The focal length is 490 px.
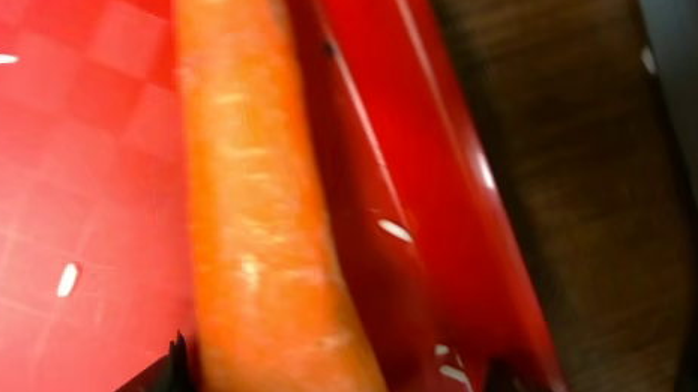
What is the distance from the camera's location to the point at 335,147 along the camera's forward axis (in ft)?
0.336

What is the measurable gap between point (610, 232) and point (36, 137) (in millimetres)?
126

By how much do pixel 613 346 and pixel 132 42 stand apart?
127 millimetres

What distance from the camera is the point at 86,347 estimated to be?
0.318ft

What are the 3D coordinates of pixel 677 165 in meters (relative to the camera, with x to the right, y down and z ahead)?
(0.078, -0.007, 0.117)

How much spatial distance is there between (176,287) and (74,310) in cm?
2.1

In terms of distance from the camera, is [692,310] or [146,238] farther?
[692,310]

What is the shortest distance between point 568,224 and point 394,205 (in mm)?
42

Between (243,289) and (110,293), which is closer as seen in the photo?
(243,289)

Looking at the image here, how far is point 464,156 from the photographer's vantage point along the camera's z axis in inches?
3.60

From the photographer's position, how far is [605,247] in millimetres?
115

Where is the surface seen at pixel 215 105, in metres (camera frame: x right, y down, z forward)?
(-0.022, -0.014, 0.078)

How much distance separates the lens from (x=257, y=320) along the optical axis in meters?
0.073

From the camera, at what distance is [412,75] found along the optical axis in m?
0.093

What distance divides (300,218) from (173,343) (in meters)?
0.044

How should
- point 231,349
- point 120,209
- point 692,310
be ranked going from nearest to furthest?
point 231,349
point 120,209
point 692,310

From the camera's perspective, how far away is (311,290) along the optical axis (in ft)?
0.248

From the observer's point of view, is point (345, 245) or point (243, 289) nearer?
point (243, 289)

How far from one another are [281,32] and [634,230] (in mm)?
93

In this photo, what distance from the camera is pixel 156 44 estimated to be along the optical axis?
97mm

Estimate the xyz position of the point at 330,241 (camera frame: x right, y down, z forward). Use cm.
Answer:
(-0.3, 0.8, 8.2)

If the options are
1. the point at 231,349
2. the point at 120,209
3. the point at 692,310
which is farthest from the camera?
the point at 692,310

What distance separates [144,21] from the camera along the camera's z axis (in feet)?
0.316
